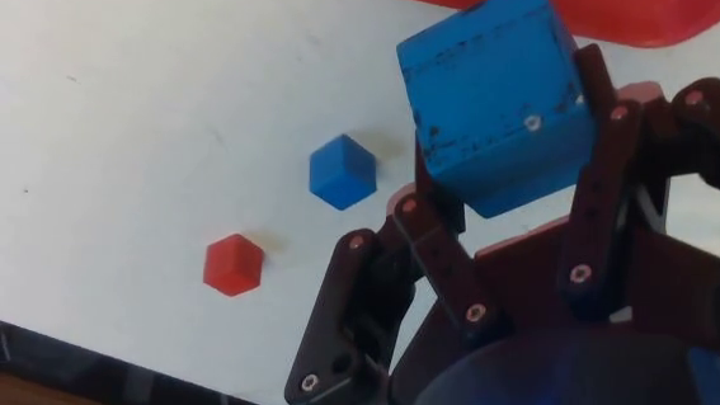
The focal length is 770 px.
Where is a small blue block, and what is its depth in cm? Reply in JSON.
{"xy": [343, 166], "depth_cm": 44.4}
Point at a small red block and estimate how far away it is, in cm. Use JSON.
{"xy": [233, 271], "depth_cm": 52.4}
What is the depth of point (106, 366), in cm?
86.0
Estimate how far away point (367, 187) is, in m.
0.456
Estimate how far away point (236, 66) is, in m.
0.417
